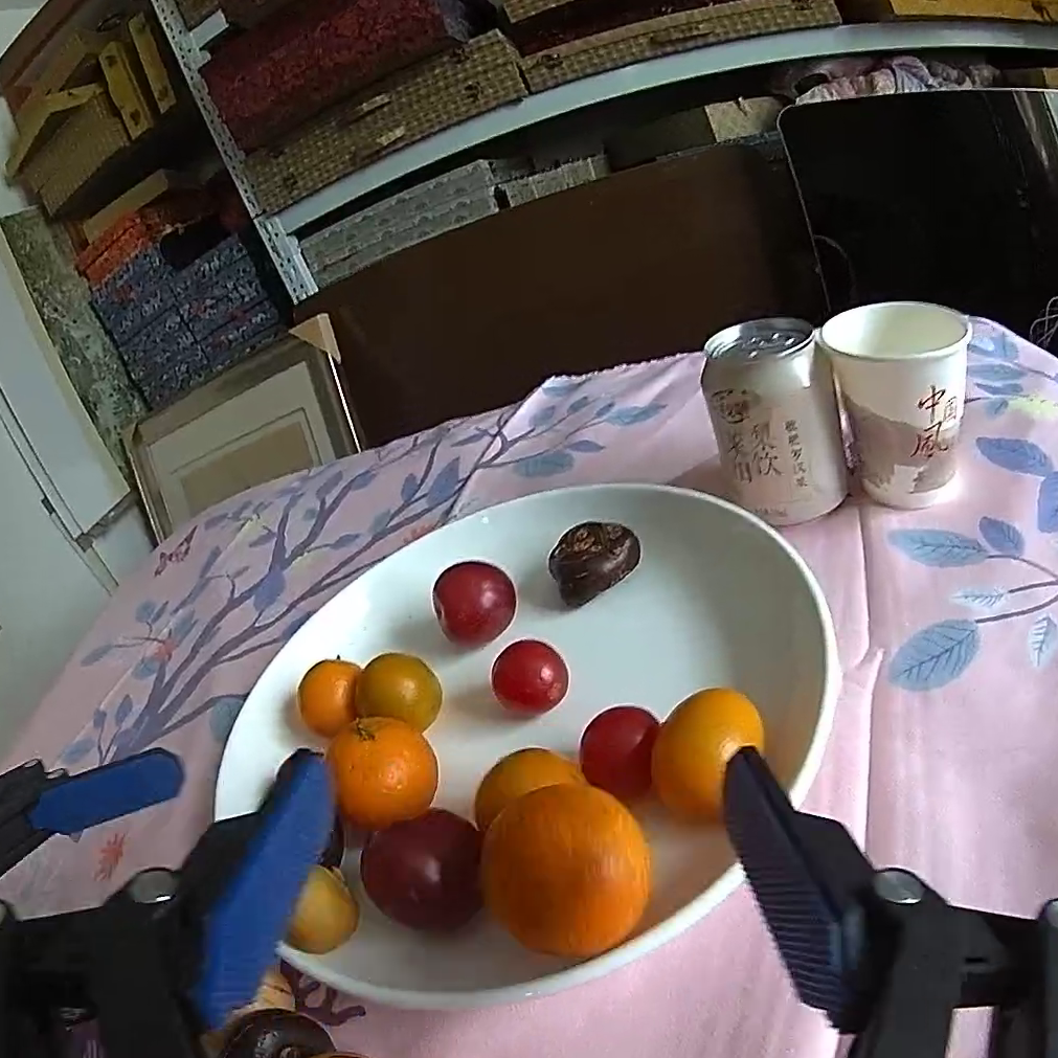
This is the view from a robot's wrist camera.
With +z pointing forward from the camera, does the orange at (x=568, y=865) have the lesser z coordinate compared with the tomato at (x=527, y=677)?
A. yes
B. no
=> A. yes
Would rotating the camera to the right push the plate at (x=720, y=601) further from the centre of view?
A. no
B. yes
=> A. no
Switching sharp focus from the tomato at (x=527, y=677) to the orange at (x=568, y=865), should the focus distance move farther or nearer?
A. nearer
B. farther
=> A. nearer
